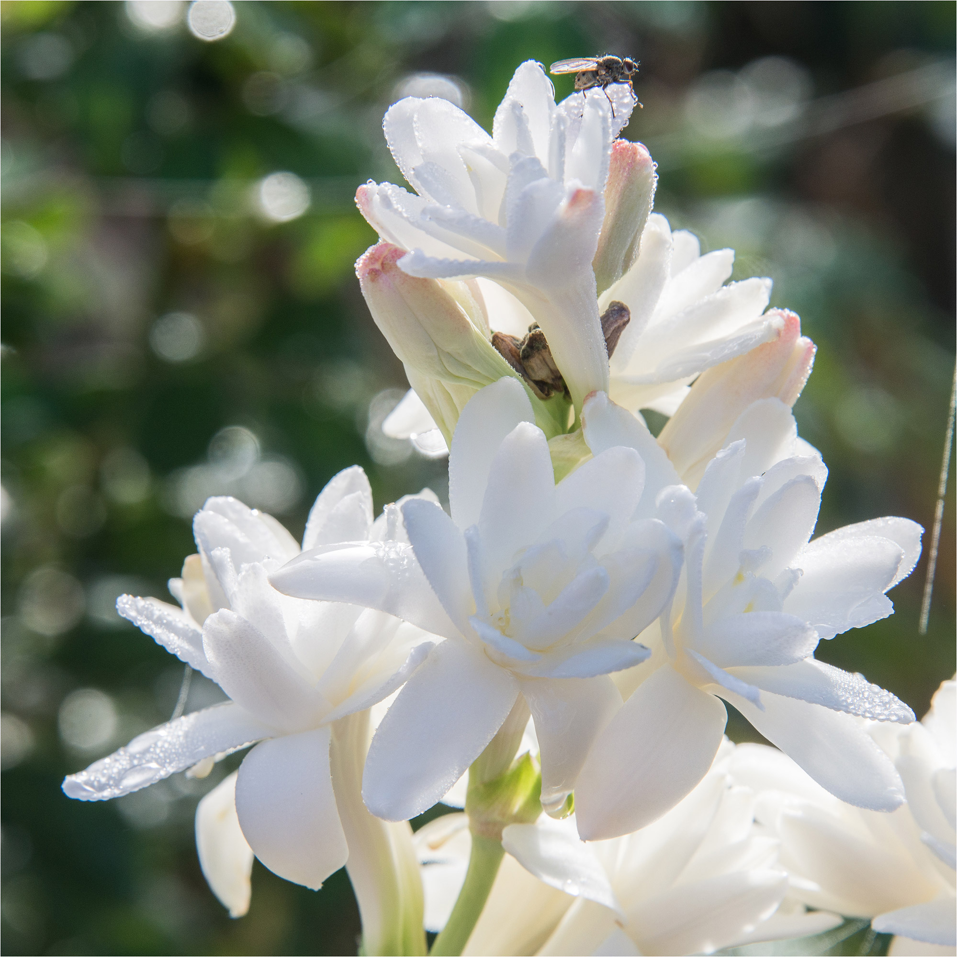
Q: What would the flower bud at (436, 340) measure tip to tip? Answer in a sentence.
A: The longest side of the flower bud at (436, 340) is approximately 2.6 centimeters.
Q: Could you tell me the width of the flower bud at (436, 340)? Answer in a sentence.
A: Side to side, the width of the flower bud at (436, 340) is about 0.9 centimeters.
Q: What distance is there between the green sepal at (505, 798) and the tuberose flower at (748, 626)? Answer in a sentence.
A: A string stretched from the green sepal at (505, 798) to the tuberose flower at (748, 626) would measure 3.2 centimeters.
